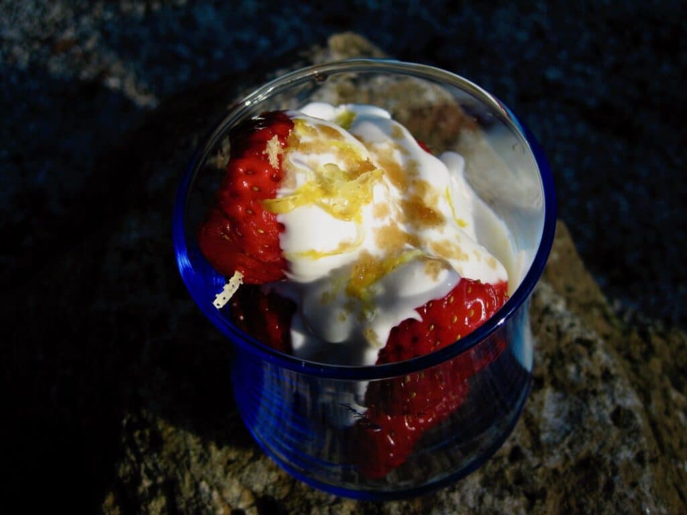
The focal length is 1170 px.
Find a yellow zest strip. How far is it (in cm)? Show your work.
Location: (331, 193)
Endpoints: (262, 204), (380, 179)
Apparent size = √((380 − 262)² + (204 − 179)²) = 121 px
Actual size ≈ 2.5 cm
Depth = focal length × actual size ÷ apparent size = 1170 × 2.5 ÷ 121 = 24.2 cm
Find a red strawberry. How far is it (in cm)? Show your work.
Location: (430, 386)
Endpoints: (363, 474), (481, 283)
Apparent size = √((481 − 363)² + (474 − 283)²) = 225 px
Actual size ≈ 4.7 cm
Depth = focal length × actual size ÷ apparent size = 1170 × 4.7 ÷ 225 = 24.4 cm
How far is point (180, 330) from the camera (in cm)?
30.6
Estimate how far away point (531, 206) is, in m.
0.257
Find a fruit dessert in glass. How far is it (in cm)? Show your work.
Location: (370, 269)
Endpoints: (349, 64), (394, 496)
Apparent size = √((394 − 349)² + (496 − 64)²) = 434 px
Actual size ≈ 9.3 cm
Depth = focal length × actual size ÷ apparent size = 1170 × 9.3 ÷ 434 = 25.1 cm
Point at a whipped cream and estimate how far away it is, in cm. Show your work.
Location: (374, 230)
Endpoints: (370, 106), (376, 360)
Apparent size = √((376 − 370)² + (360 − 106)²) = 254 px
Actual size ≈ 5.3 cm
Depth = focal length × actual size ÷ apparent size = 1170 × 5.3 ÷ 254 = 24.4 cm
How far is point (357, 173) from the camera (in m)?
0.242
